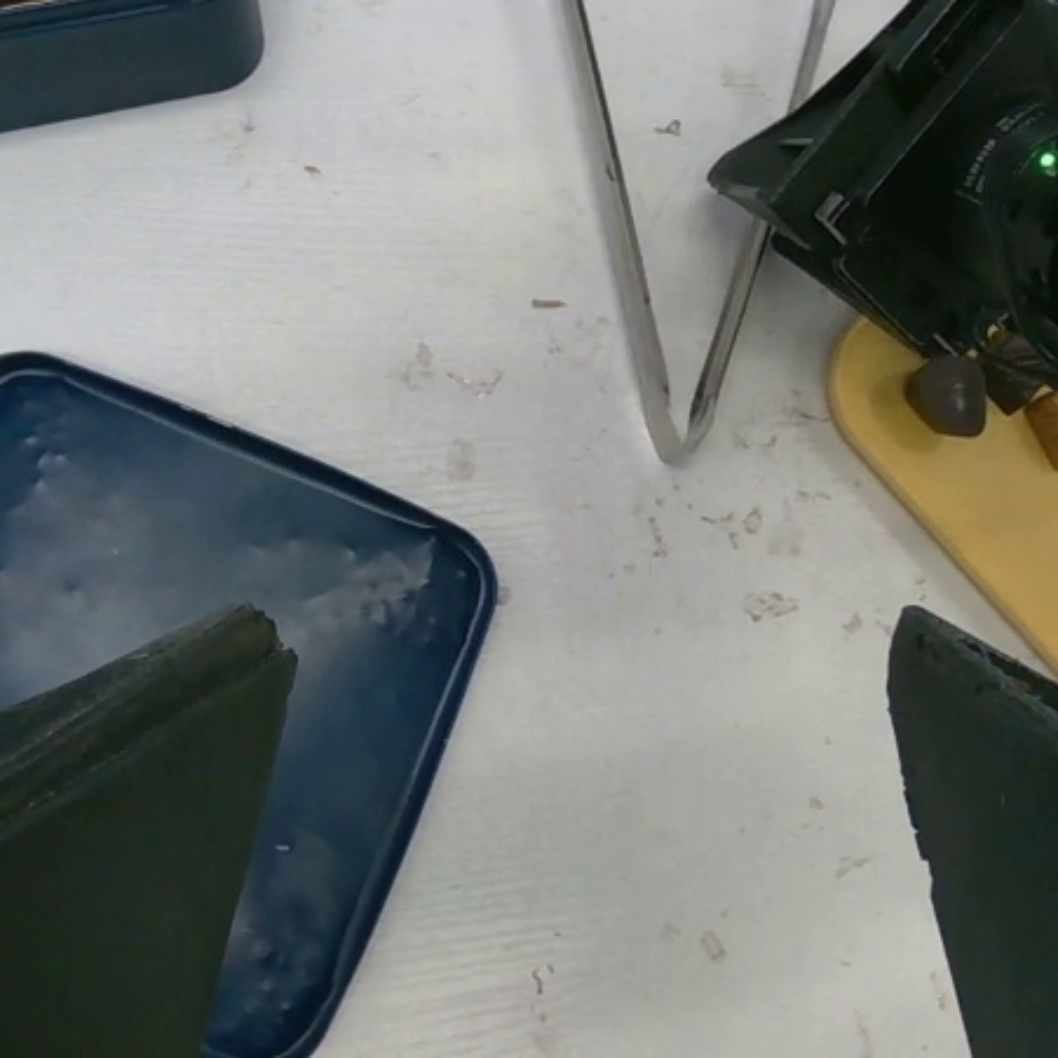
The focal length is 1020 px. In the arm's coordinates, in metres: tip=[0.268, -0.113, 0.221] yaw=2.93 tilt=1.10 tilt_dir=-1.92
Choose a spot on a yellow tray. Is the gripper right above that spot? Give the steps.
Yellow tray: at (1049, 540)
Going straight down, the gripper lands at: (443, 674)
Gap right in the image ~ 0.244 m
Gap up in the image ~ 0.056 m
Image right, in the arm's axes = (cos(yaw), sin(yaw)) = (cos(2.93), sin(2.93)) = (-0.978, 0.210)
Image up, in the arm's axes = (-sin(yaw), cos(yaw)) = (-0.210, -0.978)
Move = gap right * image right + gap up * image up = 0.244 * (-0.978, 0.210) + 0.056 * (-0.210, -0.978) = (-0.250, -0.004) m
New position = tip + move = (0.268, -0.113) + (-0.250, -0.004) = (0.018, -0.117) m
Length of the move = sqrt((-0.250)**2 + (-0.004)**2) = 0.250 m
Lined up (within 0.02 m)? 0.250 >= 0.02, so no
